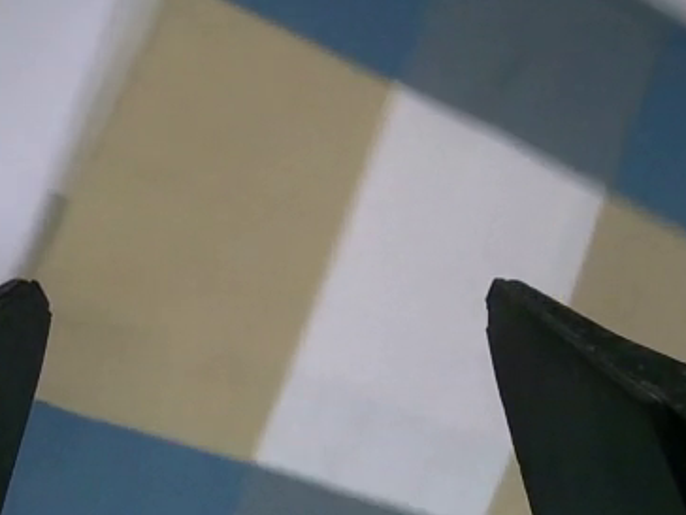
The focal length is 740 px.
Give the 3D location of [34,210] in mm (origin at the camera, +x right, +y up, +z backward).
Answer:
(-134, 20, -311)

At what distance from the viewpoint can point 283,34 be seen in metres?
0.340

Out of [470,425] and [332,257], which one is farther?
[470,425]

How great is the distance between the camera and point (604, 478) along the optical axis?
100 millimetres

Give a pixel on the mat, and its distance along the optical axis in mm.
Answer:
[440, 185], 381 mm

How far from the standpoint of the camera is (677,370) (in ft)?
0.323

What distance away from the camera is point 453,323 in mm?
394

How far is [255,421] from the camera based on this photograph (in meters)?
0.361

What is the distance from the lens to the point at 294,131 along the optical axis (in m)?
0.348

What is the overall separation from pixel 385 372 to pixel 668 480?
303mm

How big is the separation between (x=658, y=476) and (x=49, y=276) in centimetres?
28.2

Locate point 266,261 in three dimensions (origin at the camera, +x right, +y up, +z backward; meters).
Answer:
(-0.037, -0.001, -0.352)

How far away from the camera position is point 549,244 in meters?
0.411

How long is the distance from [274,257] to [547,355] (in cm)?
24.3

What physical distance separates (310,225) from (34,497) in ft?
0.576

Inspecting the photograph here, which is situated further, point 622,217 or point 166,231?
point 622,217

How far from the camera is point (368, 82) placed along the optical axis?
35.9 cm

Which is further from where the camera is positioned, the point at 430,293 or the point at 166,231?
the point at 430,293
